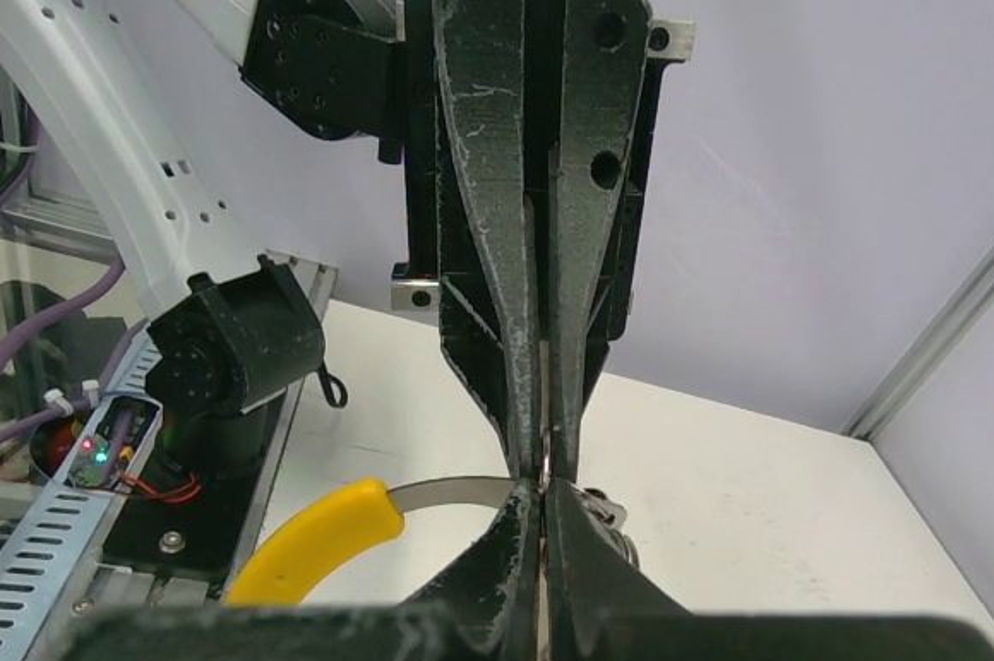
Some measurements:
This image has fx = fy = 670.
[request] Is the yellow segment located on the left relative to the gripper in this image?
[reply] yes
